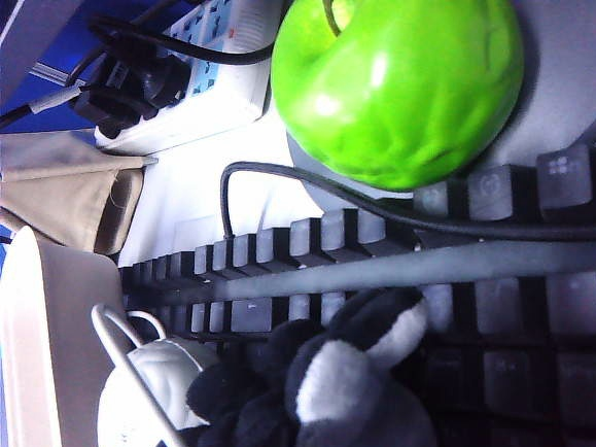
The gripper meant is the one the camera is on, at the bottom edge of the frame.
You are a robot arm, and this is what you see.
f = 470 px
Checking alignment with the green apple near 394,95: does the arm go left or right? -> Right
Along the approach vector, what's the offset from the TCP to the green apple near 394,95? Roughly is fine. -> About 7 centimetres
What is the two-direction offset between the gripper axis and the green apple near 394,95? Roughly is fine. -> Right by 2 centimetres, then up by 5 centimetres
